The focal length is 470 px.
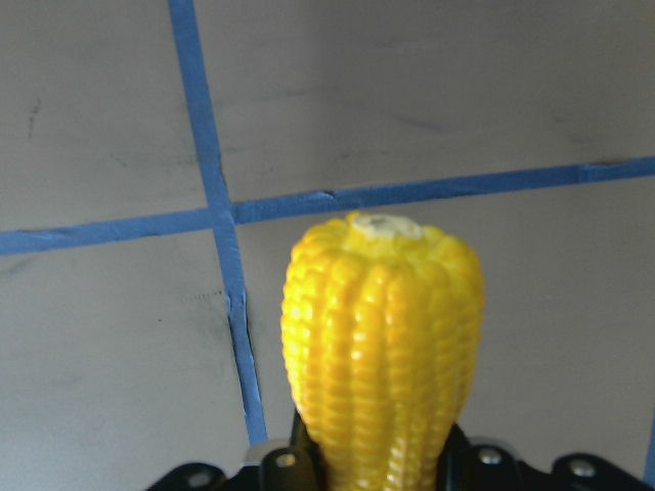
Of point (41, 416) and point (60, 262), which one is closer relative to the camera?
point (60, 262)

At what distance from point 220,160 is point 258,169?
0.056 ft

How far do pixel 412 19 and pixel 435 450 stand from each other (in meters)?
0.169

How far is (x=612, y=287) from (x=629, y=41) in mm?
123

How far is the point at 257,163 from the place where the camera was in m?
0.214

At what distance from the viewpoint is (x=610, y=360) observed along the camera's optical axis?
26.9 cm

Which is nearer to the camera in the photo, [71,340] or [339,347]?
[339,347]

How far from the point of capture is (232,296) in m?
0.235

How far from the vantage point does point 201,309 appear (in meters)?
0.235

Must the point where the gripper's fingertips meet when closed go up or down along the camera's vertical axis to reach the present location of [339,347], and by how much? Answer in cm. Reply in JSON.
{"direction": "up", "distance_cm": 3.6}

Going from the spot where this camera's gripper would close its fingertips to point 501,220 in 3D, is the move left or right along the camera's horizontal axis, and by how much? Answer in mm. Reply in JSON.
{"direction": "right", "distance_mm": 72}

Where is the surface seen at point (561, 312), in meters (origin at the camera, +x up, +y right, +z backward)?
(-0.037, 0.124, -0.255)

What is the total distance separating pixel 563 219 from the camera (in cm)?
23.8

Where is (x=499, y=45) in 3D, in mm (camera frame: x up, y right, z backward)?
(87, 74, -207)

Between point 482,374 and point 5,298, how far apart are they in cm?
24.7

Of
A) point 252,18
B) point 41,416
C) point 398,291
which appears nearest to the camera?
point 398,291

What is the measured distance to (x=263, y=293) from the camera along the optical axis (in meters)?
0.235

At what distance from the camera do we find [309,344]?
109 millimetres

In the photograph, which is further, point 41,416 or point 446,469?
point 41,416

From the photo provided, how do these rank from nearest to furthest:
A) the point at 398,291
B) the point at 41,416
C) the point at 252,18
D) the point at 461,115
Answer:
the point at 398,291 < the point at 252,18 < the point at 461,115 < the point at 41,416

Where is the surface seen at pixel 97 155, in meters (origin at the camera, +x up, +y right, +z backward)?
(0.039, -0.102, -0.207)

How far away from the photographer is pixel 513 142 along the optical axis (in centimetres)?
22.2

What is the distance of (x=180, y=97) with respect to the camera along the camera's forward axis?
0.663ft

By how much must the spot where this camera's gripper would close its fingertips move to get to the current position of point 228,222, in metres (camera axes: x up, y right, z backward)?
(0.069, -0.060, -0.062)

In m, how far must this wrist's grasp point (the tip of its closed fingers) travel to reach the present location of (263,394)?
0.109

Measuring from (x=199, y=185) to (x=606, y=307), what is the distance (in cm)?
22.2
